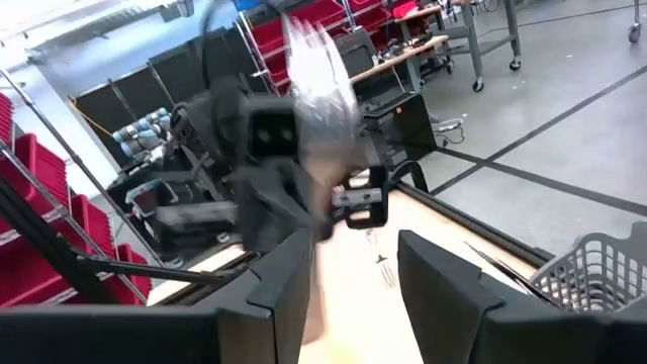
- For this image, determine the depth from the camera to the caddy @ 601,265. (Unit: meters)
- Approximately 0.336 m.
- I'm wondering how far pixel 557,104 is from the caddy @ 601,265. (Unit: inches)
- Approximately 114.3 in.
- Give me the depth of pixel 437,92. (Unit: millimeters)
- Approximately 4118 mm.
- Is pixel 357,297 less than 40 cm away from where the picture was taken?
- No.
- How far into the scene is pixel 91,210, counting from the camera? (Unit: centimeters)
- Approximately 170.3 cm.
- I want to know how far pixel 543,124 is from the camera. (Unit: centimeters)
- Approximately 247.9 cm.
